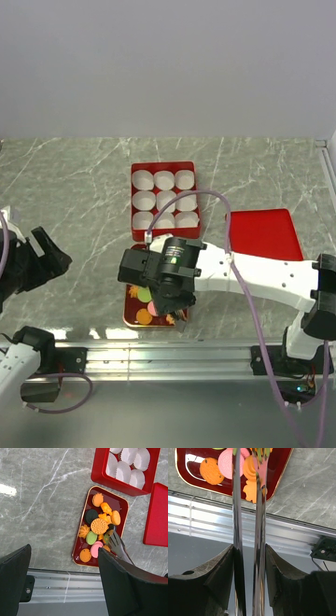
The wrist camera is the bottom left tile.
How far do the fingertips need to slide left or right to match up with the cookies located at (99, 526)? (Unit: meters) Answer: I'd say 0.091 meters right.
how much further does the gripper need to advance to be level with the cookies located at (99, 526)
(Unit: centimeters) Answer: 19.0 centimeters ahead.
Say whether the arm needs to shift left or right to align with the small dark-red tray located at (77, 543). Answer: right
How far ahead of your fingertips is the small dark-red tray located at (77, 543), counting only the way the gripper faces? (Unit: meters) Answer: Around 0.158 meters forward.
